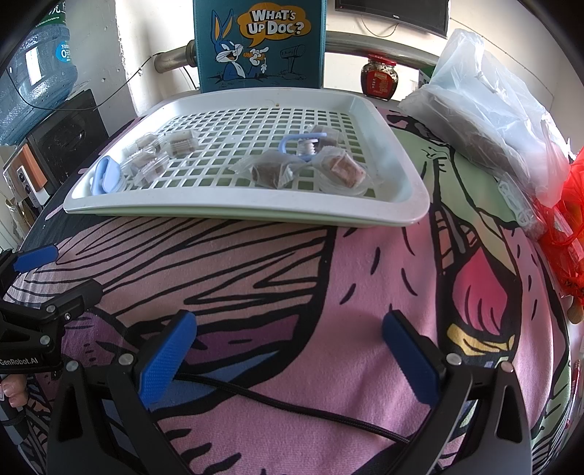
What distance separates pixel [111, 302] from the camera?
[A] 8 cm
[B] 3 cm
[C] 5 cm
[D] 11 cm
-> D
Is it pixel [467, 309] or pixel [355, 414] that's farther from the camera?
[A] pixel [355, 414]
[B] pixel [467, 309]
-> B
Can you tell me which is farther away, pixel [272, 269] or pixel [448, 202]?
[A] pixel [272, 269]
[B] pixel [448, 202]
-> B
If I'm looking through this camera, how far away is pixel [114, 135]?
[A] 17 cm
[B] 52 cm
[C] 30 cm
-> C
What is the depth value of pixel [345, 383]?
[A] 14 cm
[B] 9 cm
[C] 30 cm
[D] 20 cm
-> B
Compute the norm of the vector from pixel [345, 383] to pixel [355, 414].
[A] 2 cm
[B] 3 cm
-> A
